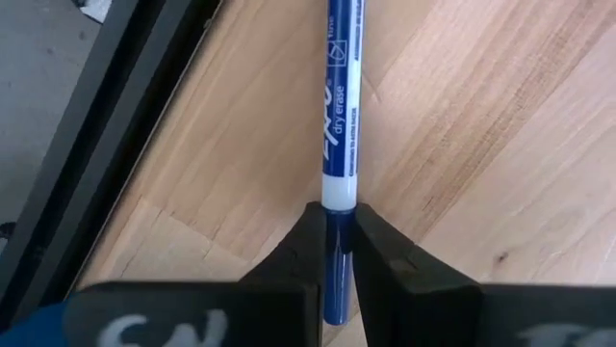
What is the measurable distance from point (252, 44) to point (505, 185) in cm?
9.4

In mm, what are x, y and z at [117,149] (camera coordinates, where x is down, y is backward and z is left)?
(-8, -100, 61)

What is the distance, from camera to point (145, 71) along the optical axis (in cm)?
9.3

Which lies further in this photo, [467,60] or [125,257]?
[125,257]

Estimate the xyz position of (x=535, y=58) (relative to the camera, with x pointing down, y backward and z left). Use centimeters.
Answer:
(-3.5, -9.4, -6.8)

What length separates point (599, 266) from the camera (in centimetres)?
11.4

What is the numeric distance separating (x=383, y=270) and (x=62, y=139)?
0.104m

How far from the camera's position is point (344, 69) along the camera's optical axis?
8.5 centimetres

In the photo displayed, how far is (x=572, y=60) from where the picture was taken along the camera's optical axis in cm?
9.4

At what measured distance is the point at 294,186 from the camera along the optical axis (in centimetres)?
10.6

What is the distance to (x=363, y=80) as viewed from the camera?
96 mm

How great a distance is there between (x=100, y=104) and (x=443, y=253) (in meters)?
0.125

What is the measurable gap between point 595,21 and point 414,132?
5.9cm

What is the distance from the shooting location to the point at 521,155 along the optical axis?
0.102m

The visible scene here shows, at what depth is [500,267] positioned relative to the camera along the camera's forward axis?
11.4 cm

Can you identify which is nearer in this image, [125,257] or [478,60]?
[478,60]

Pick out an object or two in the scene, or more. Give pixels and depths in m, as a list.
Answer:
- blue-and-white marker [339,115]: 0.088 m
- black frame rail [106,145]: 0.098 m
